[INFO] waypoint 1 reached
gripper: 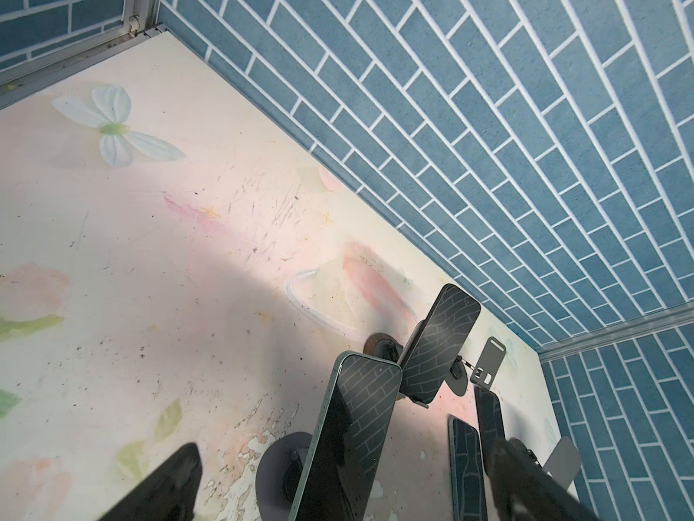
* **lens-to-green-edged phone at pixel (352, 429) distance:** 22cm
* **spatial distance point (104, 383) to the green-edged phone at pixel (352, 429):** 20cm
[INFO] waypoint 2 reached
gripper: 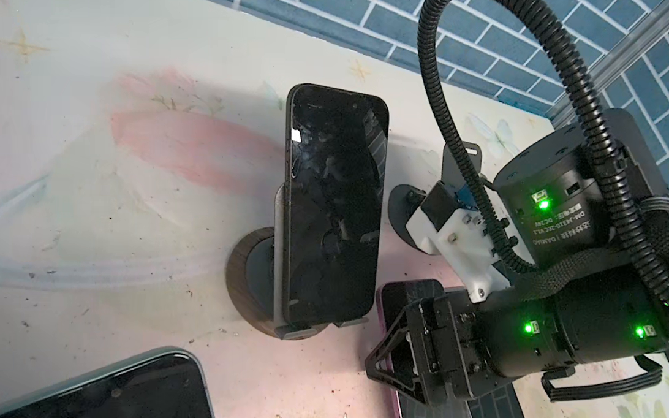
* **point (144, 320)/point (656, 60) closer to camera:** Point (144, 320)
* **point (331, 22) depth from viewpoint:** 60cm
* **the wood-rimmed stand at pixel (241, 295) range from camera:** 32cm
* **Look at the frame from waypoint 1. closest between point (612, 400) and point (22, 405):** Point (22, 405)
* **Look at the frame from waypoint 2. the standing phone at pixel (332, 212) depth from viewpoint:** 29cm
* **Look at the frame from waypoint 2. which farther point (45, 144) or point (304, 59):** Point (304, 59)
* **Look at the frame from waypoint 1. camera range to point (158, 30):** 48cm
